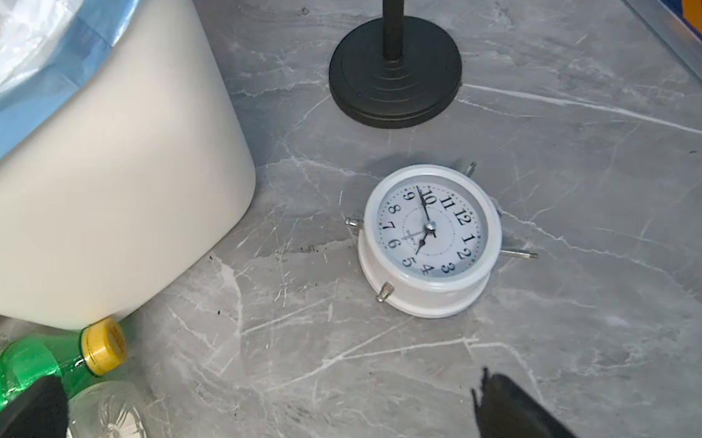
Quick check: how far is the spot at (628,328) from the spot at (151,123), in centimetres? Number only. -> 29.7
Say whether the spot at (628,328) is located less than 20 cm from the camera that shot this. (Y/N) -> N
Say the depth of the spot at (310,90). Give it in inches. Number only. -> 15.2
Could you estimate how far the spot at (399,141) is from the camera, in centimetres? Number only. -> 35.8
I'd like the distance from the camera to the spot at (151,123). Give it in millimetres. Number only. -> 192
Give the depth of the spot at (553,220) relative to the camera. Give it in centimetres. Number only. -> 32.4
